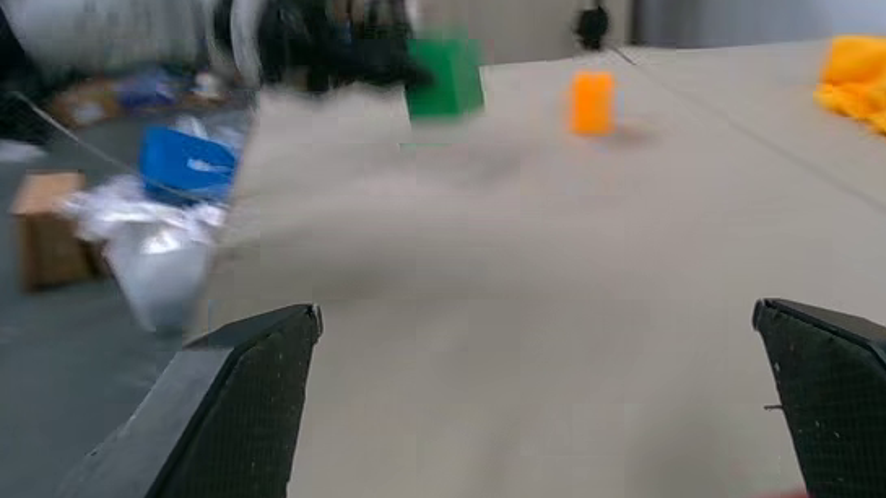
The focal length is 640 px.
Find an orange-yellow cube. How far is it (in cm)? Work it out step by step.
Location: (594, 87)
Edge pixels: (592, 72), (592, 134)
Apparent size = 134 − 72 = 62 px
True size ≈ 5.2 cm
Depth = focal length × true size ÷ apparent size = 640 × 5.2 ÷ 62 = 53.7 cm
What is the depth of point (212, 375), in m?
0.071
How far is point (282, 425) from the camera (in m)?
0.084
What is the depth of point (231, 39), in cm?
35.3
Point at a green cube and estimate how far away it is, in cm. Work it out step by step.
Location: (449, 57)
Edge pixels: (441, 38), (446, 118)
Apparent size = √((446 − 441)² + (118 − 38)²) = 80 px
True size ≈ 4.6 cm
Depth = focal length × true size ÷ apparent size = 640 × 4.6 ÷ 80 = 36.8 cm
